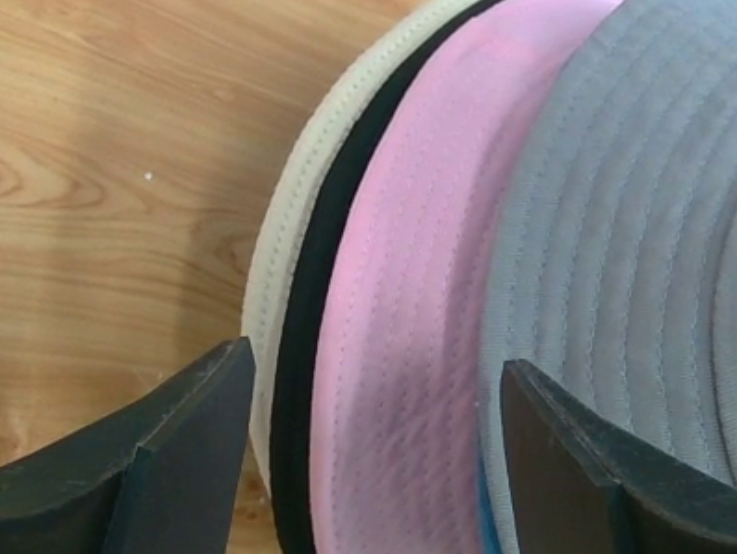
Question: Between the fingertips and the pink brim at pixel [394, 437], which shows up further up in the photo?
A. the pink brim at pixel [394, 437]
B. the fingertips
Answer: B. the fingertips

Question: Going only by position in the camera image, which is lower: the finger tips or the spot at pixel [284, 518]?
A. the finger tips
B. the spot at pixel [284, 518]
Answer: B. the spot at pixel [284, 518]

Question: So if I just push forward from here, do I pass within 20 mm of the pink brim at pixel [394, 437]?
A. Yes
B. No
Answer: B. No

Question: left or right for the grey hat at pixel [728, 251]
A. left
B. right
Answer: B. right

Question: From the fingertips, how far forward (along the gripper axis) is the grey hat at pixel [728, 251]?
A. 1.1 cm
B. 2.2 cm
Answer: B. 2.2 cm

